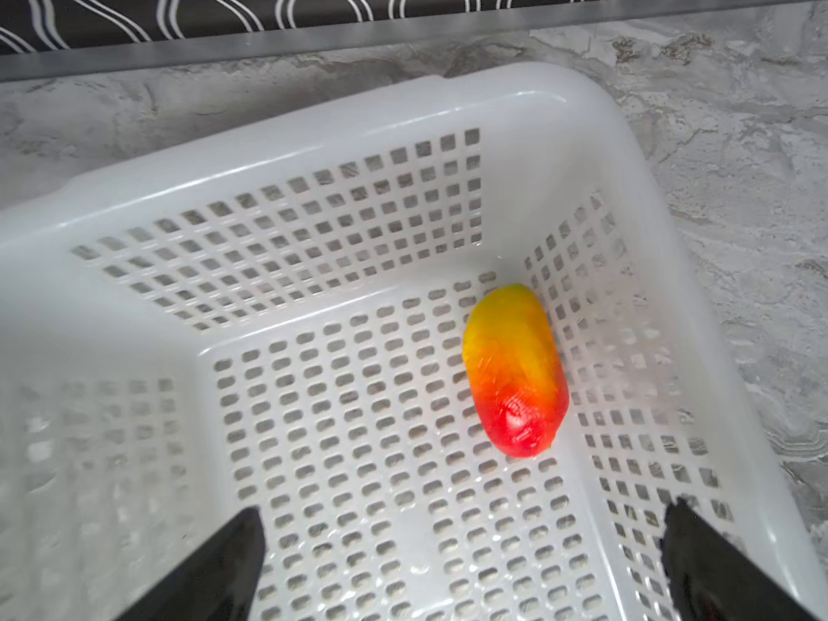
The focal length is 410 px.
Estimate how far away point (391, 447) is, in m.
0.224
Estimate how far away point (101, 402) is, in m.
0.174
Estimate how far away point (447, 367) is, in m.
0.232
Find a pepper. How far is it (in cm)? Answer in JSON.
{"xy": [514, 368], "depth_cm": 19.0}
